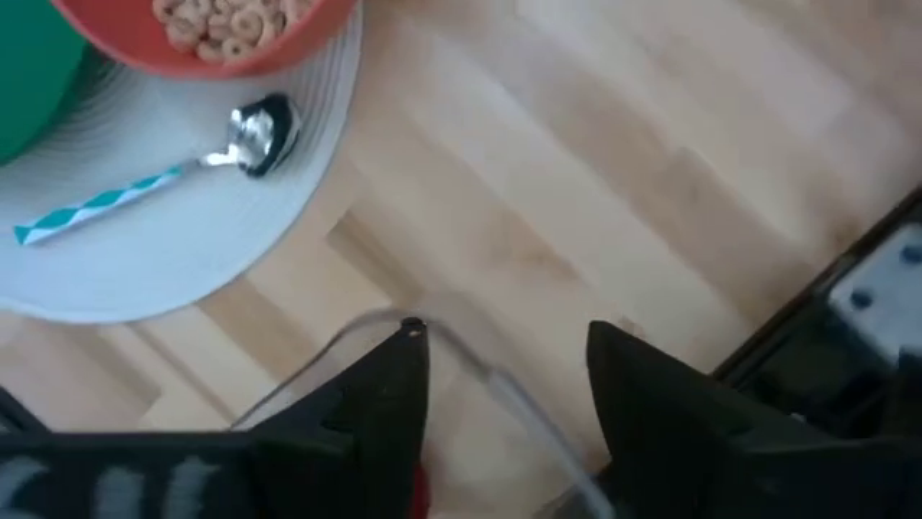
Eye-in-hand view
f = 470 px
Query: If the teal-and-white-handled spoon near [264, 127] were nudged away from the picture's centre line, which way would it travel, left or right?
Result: left
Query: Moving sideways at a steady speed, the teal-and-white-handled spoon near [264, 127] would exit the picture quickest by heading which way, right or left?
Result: left
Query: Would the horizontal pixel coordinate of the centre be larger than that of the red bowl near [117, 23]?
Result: yes
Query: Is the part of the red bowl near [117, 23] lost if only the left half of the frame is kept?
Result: no
